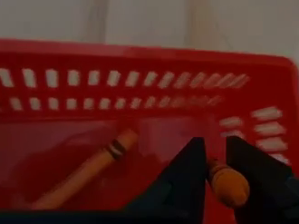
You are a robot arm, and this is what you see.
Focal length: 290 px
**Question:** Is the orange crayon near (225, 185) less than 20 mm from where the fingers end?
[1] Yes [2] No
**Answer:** 2

